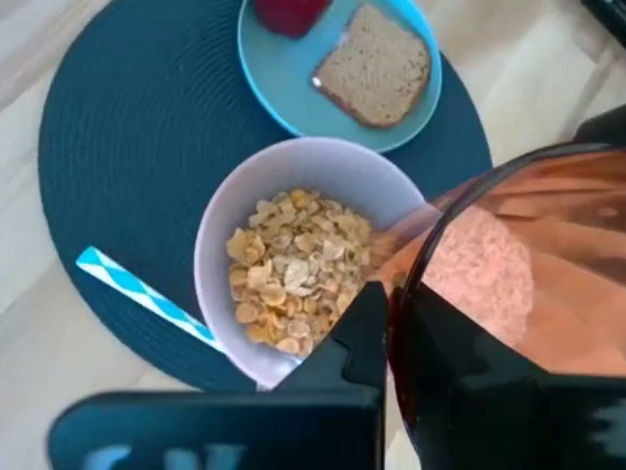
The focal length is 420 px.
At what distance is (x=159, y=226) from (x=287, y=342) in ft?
0.41

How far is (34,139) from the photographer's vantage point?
0.31 m

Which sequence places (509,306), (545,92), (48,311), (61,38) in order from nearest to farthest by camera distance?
(509,306), (48,311), (61,38), (545,92)

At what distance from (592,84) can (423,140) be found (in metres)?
0.26

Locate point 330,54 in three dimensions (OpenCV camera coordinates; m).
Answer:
(0.016, -0.160, 0.373)

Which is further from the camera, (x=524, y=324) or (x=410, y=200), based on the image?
(x=410, y=200)

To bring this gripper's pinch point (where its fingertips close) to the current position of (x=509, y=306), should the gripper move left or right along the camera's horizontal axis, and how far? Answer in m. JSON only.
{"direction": "right", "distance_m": 0.053}

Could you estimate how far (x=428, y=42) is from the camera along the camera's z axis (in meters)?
0.40

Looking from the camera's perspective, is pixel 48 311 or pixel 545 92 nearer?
pixel 48 311

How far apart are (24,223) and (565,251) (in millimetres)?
323

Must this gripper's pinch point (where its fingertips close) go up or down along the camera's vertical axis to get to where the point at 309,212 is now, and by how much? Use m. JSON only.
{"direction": "up", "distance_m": 0.036}

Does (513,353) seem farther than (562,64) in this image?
No

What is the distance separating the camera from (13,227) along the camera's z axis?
0.963 ft

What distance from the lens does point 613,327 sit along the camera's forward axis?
140 mm

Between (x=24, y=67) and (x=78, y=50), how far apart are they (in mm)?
38

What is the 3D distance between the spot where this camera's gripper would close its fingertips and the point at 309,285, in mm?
198

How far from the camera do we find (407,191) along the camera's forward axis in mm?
310

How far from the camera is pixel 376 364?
0.206 ft

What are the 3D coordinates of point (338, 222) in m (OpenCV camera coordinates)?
(0.021, -0.010, 0.331)

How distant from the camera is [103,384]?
0.29 m

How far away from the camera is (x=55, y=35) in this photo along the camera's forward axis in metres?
0.32

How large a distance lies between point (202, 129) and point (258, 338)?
0.17m

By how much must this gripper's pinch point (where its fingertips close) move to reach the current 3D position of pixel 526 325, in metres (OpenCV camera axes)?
(0.060, 0.014, 0.039)

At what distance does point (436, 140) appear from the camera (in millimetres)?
397

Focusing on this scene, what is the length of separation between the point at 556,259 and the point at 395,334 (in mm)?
94

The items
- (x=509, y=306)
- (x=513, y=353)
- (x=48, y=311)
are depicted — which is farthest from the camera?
(x=48, y=311)

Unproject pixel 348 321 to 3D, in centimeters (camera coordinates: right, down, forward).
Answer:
(0.7, 1.6, 7.9)
